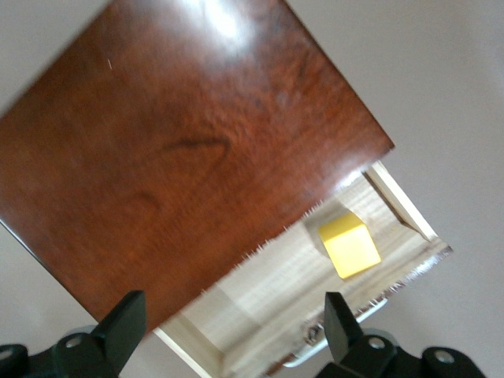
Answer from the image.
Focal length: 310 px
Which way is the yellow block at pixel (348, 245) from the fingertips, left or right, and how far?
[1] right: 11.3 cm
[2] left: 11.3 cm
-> 1
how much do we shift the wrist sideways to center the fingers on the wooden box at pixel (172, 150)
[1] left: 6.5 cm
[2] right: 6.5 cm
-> 1
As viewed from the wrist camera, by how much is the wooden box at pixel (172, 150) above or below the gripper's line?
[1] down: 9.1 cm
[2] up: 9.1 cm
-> 2
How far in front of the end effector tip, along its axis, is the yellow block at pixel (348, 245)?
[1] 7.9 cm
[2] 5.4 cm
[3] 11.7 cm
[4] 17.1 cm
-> 4
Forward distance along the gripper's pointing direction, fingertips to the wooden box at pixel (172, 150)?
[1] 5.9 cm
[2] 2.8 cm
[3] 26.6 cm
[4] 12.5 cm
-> 4
